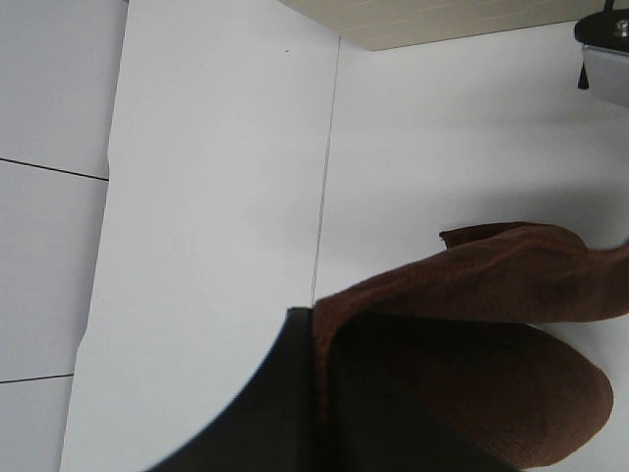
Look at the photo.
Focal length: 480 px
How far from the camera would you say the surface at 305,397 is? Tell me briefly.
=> Close to 7.9 cm.
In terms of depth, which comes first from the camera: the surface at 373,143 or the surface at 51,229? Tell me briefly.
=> That's the surface at 373,143.
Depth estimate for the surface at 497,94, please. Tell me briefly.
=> Looks like 48.5 cm.
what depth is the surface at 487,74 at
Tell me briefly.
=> The surface at 487,74 sits about 49.5 cm away.
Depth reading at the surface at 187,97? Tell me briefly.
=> The depth is 84.1 cm.
